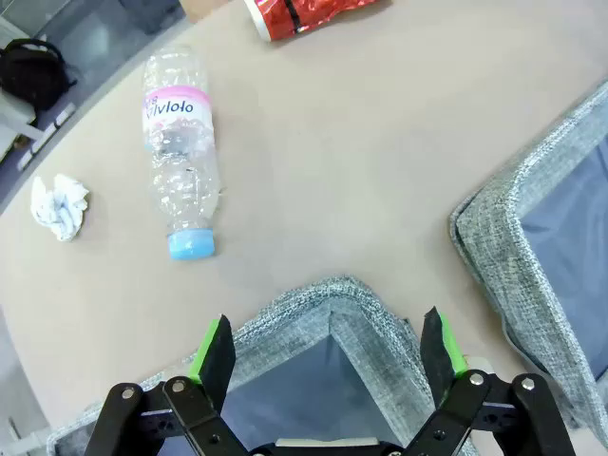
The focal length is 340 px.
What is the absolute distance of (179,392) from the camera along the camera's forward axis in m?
0.09

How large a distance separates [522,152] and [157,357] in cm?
33.9

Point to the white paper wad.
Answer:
[59, 204]

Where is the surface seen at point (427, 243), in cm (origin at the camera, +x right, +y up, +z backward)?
(8.5, -0.7, -23.3)

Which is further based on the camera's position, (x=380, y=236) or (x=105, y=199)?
(x=105, y=199)

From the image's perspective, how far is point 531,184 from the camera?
211 mm

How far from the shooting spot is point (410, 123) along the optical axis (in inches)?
9.61

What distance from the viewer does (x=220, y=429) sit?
75mm

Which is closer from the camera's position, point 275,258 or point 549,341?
point 549,341

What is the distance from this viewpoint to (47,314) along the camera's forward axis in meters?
0.28

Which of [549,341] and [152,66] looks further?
[152,66]

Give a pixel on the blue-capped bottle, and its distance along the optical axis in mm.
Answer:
[180, 157], 223 mm

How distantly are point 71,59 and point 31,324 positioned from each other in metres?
1.86

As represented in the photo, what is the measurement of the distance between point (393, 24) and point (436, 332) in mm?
259

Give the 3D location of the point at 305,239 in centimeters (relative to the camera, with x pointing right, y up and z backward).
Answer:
(-0.1, -0.4, -24.8)

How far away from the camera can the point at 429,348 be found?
12.2 cm

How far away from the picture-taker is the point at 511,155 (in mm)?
228

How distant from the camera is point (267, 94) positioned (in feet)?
0.87

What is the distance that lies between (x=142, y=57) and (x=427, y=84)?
5.103 feet
